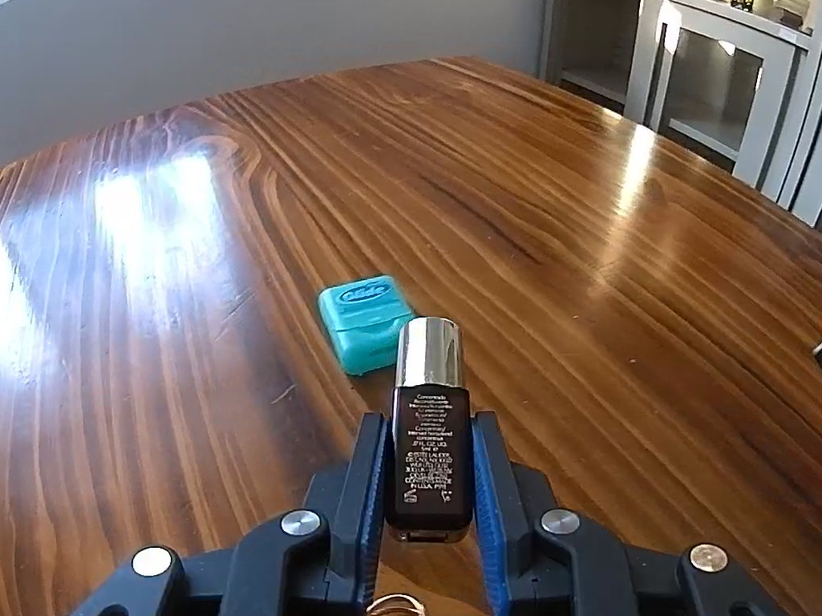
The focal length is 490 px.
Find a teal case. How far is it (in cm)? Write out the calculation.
Pixel: (366, 323)
Edge pixels: (328, 336), (415, 313)
Size in pixels = √((415 − 328)² + (336 − 313)²) = 90 px
Real size ≈ 4.1 cm
Distance from the camera = focal length × real size / size in pixels = 490 × 4.1 / 90 = 22.3 cm
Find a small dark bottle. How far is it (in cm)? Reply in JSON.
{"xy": [430, 455], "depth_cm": 11.0}
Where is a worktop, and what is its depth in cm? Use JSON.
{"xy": [593, 215], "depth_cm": 33.5}
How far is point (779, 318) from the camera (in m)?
0.256
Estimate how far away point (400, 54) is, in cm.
118.2
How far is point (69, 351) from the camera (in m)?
0.221
